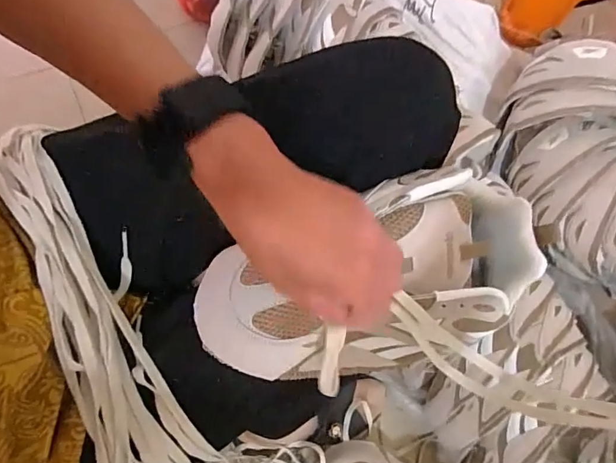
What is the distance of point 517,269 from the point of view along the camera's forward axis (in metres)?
0.37

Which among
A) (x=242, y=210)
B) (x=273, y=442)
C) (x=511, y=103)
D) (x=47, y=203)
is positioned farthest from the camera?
(x=511, y=103)

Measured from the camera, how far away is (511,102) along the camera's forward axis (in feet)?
2.15

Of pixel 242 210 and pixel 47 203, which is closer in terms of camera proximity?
pixel 242 210

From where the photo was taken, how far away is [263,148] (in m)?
0.25

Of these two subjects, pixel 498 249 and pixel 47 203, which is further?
pixel 498 249

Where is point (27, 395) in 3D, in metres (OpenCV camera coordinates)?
(-0.181, 0.106, 0.286)

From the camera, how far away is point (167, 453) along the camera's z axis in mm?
313

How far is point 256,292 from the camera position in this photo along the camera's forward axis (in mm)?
311

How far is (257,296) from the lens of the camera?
31.0 cm

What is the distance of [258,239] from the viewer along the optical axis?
0.24 meters

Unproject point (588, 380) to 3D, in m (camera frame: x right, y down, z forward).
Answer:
(0.341, 0.185, 0.567)

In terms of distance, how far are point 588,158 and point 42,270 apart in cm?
60.9

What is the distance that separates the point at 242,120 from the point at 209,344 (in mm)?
157

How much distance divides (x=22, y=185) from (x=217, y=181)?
0.19 metres

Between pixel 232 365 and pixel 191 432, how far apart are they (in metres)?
0.06

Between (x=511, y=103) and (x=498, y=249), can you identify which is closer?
(x=498, y=249)

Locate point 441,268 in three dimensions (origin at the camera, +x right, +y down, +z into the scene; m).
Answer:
(0.094, 0.028, 0.335)

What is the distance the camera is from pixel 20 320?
0.947 ft

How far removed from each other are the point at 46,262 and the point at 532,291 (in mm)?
519

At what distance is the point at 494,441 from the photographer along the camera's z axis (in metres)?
0.57

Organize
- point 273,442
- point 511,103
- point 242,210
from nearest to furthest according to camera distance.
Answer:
point 242,210
point 273,442
point 511,103

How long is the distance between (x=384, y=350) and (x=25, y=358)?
0.809ft
